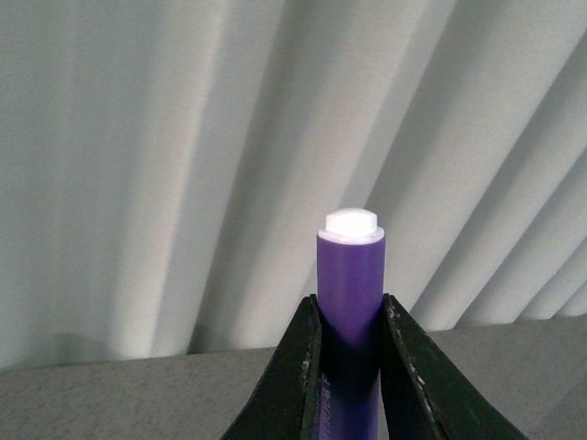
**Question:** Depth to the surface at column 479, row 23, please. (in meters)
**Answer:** That's 0.413 meters.

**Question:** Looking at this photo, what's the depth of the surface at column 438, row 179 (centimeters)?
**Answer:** Roughly 49.3 centimeters from the viewpoint.

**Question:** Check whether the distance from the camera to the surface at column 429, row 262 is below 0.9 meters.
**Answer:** Yes

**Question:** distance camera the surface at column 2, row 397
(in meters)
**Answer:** Maybe 0.380 meters.

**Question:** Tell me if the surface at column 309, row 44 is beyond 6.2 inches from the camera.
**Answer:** Yes

